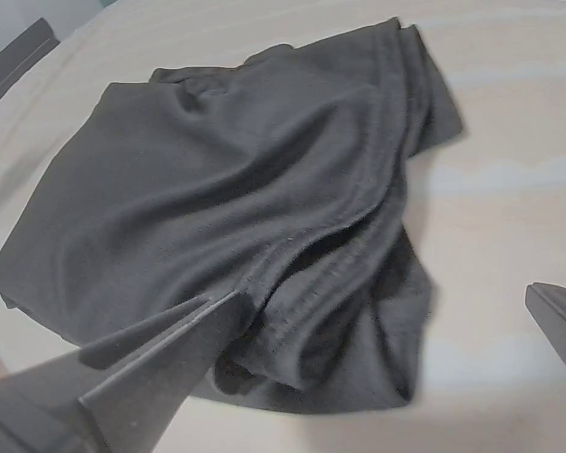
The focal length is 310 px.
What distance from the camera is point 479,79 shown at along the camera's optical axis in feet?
0.473

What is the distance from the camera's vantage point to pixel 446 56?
0.537 feet

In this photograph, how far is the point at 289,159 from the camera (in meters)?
0.149

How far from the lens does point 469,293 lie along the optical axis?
0.334 ft

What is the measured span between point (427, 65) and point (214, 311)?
6.09 inches

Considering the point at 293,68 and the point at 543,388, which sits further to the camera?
the point at 293,68

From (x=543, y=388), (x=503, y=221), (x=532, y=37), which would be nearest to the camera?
(x=543, y=388)

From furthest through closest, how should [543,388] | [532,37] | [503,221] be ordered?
[532,37]
[503,221]
[543,388]

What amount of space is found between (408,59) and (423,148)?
0.053 metres

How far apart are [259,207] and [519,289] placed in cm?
11.1

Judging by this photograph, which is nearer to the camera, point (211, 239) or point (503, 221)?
point (503, 221)

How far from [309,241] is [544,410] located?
0.100 m

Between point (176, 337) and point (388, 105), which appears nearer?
point (176, 337)

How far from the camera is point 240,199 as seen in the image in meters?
0.153

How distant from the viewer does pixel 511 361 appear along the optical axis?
3.38 inches

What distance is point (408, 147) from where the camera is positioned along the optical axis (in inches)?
5.12

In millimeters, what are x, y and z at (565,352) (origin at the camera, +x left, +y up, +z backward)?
(-69, -39, -61)

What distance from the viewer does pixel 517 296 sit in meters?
0.093

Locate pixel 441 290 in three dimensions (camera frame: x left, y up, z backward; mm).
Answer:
(-56, -26, -107)

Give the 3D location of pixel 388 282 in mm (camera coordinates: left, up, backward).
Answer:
(-38, -22, -115)

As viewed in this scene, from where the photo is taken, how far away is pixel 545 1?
0.148 meters

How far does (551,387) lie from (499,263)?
48 mm

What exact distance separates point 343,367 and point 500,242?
7.4cm
